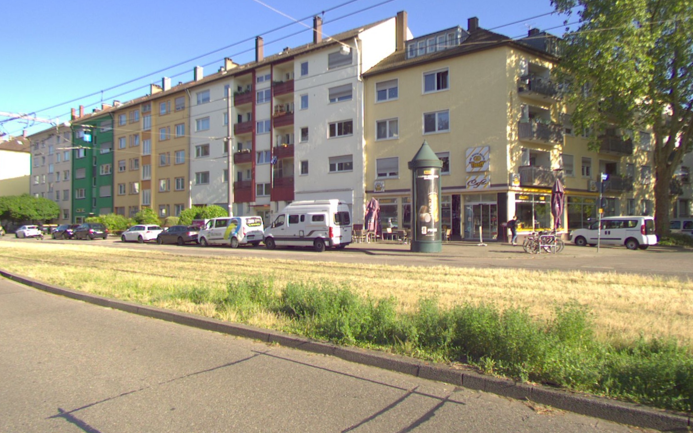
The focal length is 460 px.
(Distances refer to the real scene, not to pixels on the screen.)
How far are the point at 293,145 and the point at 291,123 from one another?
2.64m

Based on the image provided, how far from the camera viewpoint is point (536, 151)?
30.9 meters

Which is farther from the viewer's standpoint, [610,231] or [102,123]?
[102,123]

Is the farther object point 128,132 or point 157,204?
point 128,132

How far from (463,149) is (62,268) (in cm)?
2403

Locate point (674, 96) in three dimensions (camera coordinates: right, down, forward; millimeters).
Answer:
(21435, -7648, 30120)

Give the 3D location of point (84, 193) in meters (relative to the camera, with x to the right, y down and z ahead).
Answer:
(-36.27, -3.09, 62.72)

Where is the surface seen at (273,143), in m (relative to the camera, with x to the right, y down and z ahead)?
(-6.59, -6.34, 40.90)

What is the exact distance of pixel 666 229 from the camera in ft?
97.9

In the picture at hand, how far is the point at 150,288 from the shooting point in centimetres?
931

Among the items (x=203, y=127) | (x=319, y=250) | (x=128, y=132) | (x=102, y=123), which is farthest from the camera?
(x=102, y=123)

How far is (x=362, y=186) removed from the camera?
3486cm

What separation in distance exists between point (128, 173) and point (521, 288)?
56.0 meters

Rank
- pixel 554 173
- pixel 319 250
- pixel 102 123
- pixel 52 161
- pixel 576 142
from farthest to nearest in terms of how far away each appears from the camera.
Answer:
1. pixel 52 161
2. pixel 102 123
3. pixel 576 142
4. pixel 554 173
5. pixel 319 250

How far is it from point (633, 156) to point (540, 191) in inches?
560

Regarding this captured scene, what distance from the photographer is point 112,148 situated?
58.0 meters

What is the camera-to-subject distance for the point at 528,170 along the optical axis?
29072 mm

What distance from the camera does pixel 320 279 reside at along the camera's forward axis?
11.1 m

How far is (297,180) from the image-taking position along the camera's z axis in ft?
127

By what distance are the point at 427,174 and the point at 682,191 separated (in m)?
33.1

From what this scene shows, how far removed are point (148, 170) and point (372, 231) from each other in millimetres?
33558

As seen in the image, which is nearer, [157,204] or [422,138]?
[422,138]

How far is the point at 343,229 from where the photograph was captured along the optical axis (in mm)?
25337
